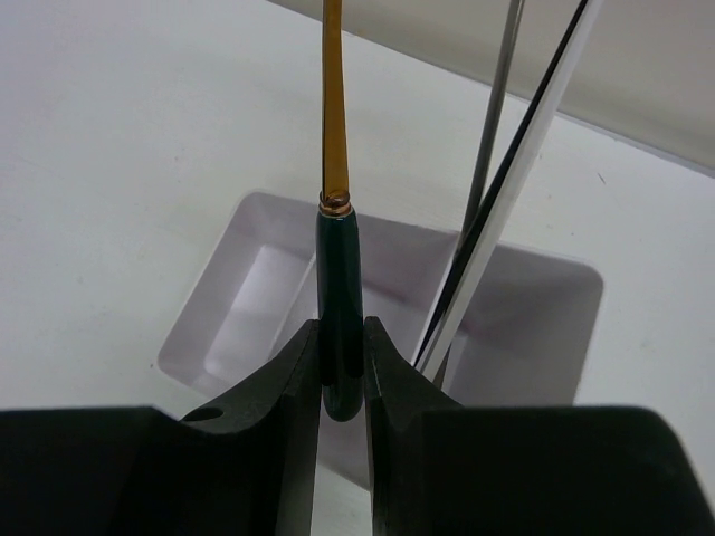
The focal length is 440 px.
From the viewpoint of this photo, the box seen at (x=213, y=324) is 25 cm away.
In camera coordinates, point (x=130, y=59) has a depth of 31 cm.
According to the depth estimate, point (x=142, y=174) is 28 cm from the camera.
